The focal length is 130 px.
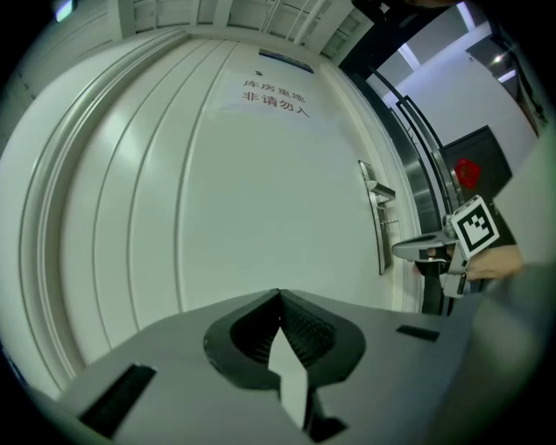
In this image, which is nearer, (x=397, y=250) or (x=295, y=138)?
(x=397, y=250)

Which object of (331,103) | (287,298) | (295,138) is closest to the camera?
(287,298)

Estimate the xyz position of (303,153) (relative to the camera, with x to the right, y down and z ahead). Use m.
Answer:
(0.056, -0.152, 0.269)

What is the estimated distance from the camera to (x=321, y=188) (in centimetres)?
26.5

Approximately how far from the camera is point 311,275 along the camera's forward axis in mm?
217

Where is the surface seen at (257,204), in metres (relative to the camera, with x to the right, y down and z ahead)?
(-0.032, -0.029, 0.210)

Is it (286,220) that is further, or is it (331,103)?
(331,103)

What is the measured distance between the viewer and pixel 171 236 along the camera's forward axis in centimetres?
15.6

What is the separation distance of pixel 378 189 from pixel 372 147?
28.1 centimetres

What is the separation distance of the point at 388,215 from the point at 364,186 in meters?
0.123

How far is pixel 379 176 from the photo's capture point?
0.366 m

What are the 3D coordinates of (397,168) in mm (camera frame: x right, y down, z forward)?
(435, -197, 359)

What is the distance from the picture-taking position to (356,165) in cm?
33.9

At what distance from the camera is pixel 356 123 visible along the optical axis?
41.8cm

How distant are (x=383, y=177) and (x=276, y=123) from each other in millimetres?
380

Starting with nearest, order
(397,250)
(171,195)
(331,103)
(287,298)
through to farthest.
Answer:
(287,298)
(171,195)
(397,250)
(331,103)

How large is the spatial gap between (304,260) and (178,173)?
0.253 metres

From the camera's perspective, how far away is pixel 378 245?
0.982 feet

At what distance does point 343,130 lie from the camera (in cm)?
36.5

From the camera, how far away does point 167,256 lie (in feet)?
0.491

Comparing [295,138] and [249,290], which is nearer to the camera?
[249,290]

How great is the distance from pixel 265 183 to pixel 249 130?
0.125 m

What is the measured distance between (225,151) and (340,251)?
290 millimetres
